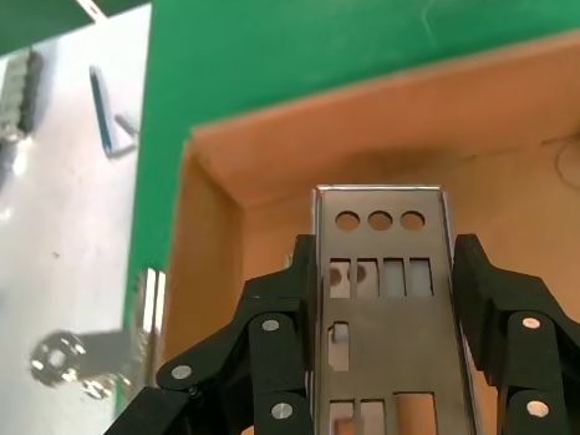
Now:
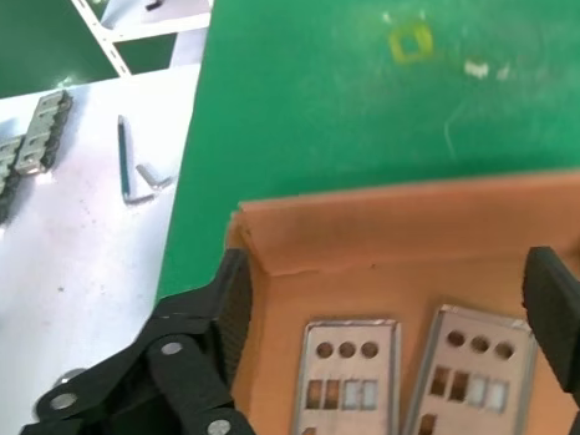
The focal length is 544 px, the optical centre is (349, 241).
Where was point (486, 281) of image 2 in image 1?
[481, 180]
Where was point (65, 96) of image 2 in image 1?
[33, 55]
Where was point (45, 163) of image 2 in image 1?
[23, 128]
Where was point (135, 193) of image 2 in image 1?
[116, 146]
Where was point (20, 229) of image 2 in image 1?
[9, 200]
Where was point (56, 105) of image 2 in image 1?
[25, 66]
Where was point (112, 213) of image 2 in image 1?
[97, 170]
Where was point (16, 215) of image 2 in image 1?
[3, 185]
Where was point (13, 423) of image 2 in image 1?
[28, 392]
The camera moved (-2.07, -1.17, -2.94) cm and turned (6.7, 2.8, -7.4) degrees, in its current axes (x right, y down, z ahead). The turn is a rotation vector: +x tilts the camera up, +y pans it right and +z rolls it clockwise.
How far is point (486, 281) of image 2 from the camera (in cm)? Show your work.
Match in image 1: (481, 180)
Lens distortion: small
Corrected for the turn = (481, 180) rotated by (-6.7, -2.8, 7.4) degrees = (455, 260)
Parallax in x = 455 - 486 = -31 px
Pixels from centre = 455 - 349 = 106 px
Depth = (focal length · move right - pixels from centre · move ahead) / parallax = (544 · (-2.07) - 106 · (-2.94)) / (-31) = (-1126.08 - (-311.64)) / (-31) = -814.44 / (-31) = 26.3 cm
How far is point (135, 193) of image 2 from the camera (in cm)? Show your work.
Match in image 1: (116, 146)
Lens distortion: small
Corrected for the turn = (116, 146) rotated by (-6.7, -2.8, 7.4) degrees = (98, 178)
Parallax in x = 98 - 135 = -37 px
Pixels from centre = 98 - 349 = -251 px
Depth = (focal length · move right - pixels from centre · move ahead) / parallax = (544 · (-2.07) - (-251) · (-2.94)) / (-37) = (-1126.08 - 737.94) / (-37) = -1864.02 / (-37) = 50.4 cm
